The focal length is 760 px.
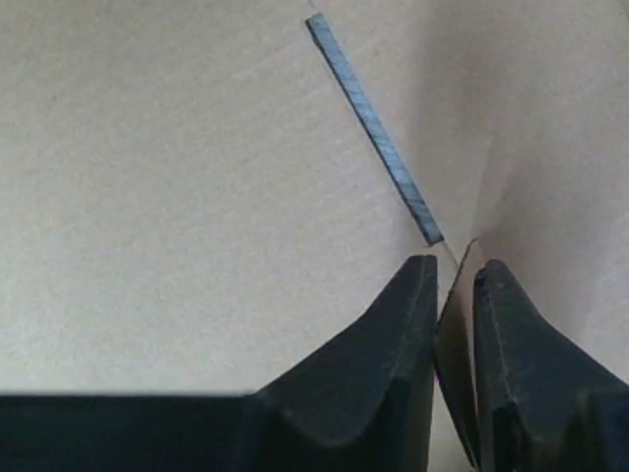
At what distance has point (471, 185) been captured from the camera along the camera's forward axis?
16.9cm

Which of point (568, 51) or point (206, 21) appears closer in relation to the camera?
point (568, 51)

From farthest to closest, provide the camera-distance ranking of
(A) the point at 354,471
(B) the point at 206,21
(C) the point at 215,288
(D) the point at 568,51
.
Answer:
1. (C) the point at 215,288
2. (B) the point at 206,21
3. (D) the point at 568,51
4. (A) the point at 354,471

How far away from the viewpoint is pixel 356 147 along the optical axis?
0.571 ft

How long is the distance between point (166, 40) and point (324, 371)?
0.111 metres

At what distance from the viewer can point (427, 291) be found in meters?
0.129

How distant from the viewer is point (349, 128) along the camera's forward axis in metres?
0.173

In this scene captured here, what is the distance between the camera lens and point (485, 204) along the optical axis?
0.170 m

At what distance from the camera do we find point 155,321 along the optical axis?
20.3cm

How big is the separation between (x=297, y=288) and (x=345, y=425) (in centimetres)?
11.9

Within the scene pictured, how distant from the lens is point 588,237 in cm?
16.5

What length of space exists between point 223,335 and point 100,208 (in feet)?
0.142

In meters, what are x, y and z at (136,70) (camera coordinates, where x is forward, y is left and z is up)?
(0.182, 0.040, 0.038)

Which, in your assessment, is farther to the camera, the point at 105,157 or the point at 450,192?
the point at 105,157

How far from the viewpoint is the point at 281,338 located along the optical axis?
7.72 inches

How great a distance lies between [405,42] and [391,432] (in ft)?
0.345

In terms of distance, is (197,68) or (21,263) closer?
(197,68)

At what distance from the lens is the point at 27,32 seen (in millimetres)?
186

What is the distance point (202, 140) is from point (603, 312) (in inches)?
4.03

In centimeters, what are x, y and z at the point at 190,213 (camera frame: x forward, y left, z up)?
(19.1, 2.9, 0.6)

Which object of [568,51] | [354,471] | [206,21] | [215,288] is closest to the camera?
[354,471]

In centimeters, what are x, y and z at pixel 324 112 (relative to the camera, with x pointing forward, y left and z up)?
(17.3, -0.3, 2.8)

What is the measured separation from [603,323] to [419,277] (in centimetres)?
6.4
